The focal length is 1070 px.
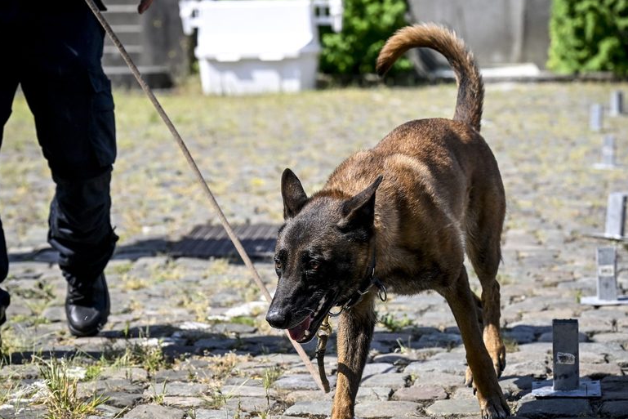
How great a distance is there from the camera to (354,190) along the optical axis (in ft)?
13.0

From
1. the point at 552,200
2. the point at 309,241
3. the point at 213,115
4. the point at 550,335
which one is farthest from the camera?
the point at 213,115

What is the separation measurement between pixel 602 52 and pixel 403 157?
43.7 ft

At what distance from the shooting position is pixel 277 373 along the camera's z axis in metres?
4.64

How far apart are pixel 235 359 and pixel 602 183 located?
5235mm

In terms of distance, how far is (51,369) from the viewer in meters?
4.27

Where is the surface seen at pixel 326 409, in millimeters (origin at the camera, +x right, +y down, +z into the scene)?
(48, 790, 4223)

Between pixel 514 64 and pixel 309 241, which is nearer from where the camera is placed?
pixel 309 241

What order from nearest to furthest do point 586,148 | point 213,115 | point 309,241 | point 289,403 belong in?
point 309,241
point 289,403
point 586,148
point 213,115

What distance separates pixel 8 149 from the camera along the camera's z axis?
38.8 ft

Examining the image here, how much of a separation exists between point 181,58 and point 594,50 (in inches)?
260

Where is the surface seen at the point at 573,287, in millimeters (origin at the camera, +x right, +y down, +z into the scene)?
(1470, 444, 6072)

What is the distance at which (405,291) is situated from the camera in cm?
394

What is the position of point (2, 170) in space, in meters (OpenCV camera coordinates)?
(-3.07, -0.39, 10.46)

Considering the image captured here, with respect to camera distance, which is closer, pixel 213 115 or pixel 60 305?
pixel 60 305

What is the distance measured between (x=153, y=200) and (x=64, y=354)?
4.09 metres

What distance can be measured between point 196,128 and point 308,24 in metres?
4.04

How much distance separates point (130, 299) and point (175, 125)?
7322mm

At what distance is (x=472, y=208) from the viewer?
4676mm

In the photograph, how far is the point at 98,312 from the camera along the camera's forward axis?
5234mm

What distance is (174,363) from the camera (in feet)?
15.8

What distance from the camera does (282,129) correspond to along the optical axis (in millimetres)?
12637

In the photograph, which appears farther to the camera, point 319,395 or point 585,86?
point 585,86
